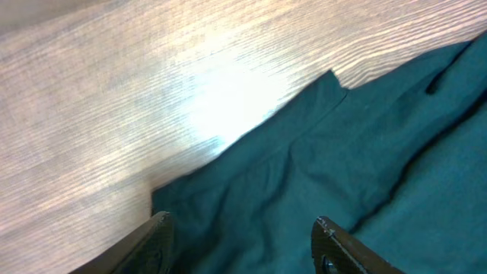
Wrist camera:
depth of the dark fabric at column 366, row 156 = 9.8 in
the dark fabric at column 366, row 156 left or right of hand = right
